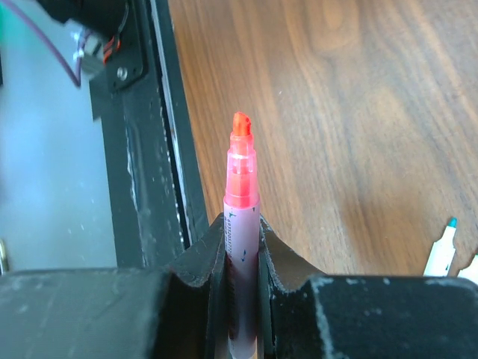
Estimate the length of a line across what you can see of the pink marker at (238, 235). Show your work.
Actual size ≈ 1.1 cm
Opposite edges: (225, 235), (258, 235)
Apparent size = 258 - 225 = 33 px
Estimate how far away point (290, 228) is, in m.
0.261
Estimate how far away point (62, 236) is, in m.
0.437
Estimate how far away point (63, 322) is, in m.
0.031
